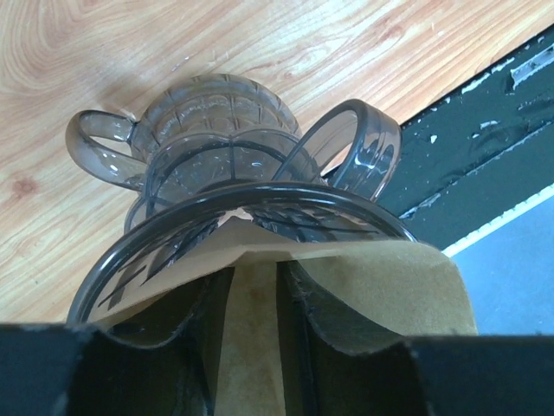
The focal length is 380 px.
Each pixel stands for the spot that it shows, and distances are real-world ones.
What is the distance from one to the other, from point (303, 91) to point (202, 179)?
5.00 inches

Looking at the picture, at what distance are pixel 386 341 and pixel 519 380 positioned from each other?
37 millimetres

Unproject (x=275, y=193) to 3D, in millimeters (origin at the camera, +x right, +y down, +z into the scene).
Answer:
(-1, -4, 97)

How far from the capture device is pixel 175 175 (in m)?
0.153

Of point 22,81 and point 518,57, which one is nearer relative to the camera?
point 22,81

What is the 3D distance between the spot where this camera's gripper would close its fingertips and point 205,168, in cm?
3.9

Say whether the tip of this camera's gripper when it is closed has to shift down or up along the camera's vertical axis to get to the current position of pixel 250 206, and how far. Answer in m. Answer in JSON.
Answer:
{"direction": "up", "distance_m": 0.019}

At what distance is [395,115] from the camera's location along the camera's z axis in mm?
267

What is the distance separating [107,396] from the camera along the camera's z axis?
1.42 inches

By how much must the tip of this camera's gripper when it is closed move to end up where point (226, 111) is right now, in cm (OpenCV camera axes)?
(-1.7, -7.1, 5.1)

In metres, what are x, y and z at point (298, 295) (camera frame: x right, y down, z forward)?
(0.005, 0.023, 0.096)

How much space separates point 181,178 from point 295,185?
70 millimetres

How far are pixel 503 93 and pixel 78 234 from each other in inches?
12.55

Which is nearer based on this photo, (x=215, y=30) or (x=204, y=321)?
(x=204, y=321)

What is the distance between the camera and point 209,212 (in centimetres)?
10.2

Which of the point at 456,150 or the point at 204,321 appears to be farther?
the point at 456,150

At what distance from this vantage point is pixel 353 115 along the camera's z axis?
10.5 cm

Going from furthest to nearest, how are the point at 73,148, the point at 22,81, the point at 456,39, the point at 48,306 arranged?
1. the point at 48,306
2. the point at 456,39
3. the point at 22,81
4. the point at 73,148

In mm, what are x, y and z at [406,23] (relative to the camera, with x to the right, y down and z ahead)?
(81, -116, 241)

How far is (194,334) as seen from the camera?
7.1 cm

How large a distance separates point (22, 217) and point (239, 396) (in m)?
0.206

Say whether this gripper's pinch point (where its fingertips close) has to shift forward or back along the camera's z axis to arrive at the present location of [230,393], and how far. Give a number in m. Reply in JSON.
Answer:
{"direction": "back", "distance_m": 0.020}

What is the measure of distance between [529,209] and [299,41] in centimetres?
24.2

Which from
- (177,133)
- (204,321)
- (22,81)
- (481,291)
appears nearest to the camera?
(204,321)

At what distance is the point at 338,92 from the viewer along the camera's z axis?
251mm

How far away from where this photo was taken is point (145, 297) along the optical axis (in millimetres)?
88

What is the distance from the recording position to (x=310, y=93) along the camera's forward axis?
248mm
